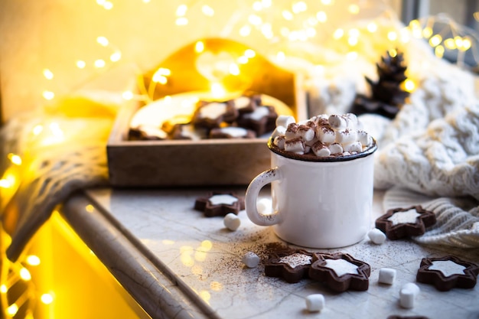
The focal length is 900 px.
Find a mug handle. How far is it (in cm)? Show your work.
Pixel: (254, 198)
Edges: (259, 224), (265, 170)
Span in the image = √((265 − 259)² + (224 − 170)²) = 54 px
Actual span ≈ 4.5 cm
Distance from the camera = focal length × actual span / span in the image = 900 × 4.5 / 54 = 75.0 cm
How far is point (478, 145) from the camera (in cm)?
82.9
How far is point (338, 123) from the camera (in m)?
0.725
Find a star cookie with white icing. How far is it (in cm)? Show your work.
Pixel: (340, 271)
Edges: (311, 265), (368, 278)
Span in the image = √((368 − 311)² + (278 − 265)²) = 58 px
Actual span ≈ 4.5 cm
Distance from the camera = focal length × actual span / span in the image = 900 × 4.5 / 58 = 69.8 cm
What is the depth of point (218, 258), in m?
0.744
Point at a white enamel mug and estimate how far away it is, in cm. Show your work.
Pixel: (317, 199)
Edges: (245, 199), (372, 197)
Span in the image = √((372 − 245)² + (199 − 197)²) = 127 px
Actual span ≈ 10.5 cm
Distance from the camera = focal length × actual span / span in the image = 900 × 10.5 / 127 = 74.4 cm
